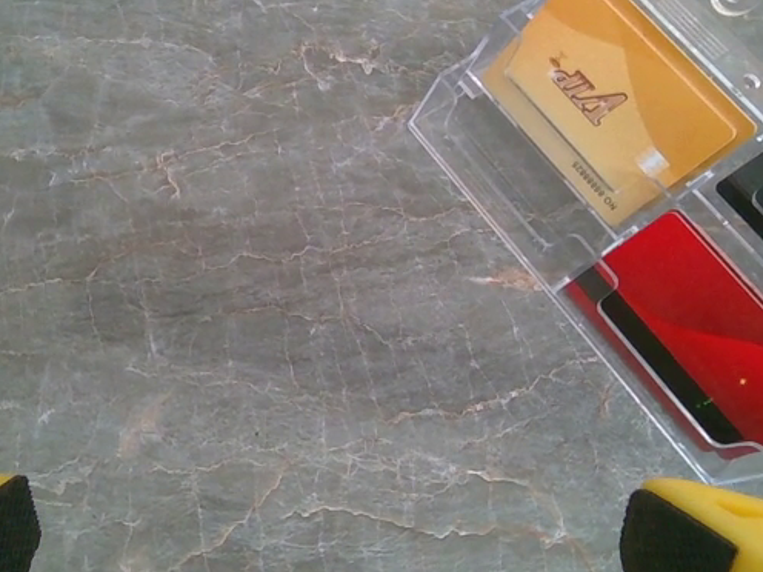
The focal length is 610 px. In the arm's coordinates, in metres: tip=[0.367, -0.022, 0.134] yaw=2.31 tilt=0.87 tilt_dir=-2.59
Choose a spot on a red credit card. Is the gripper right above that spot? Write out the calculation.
Red credit card: at (726, 360)
Spot straight below the gripper: (256, 522)
Error right in the image ≈ 0.169 m
Error up in the image ≈ 0.053 m
Image right, in the arm's axes = (cos(yaw), sin(yaw)) = (cos(2.31), sin(2.31)) = (-0.674, 0.739)
Image up, in the arm's axes = (-sin(yaw), cos(yaw)) = (-0.739, -0.674)
Move = error right * image right + error up * image up = 0.169 * (-0.674, 0.739) + 0.053 * (-0.739, -0.674) = (-0.153, 0.089) m
Goal = tip + move = (0.367, -0.022) + (-0.153, 0.089) = (0.214, 0.067) m
Length of the move = sqrt((-0.153)^2 + 0.089^2) = 0.177 m
Lined up (within 0.02 m)? 0.177 >= 0.02, so no
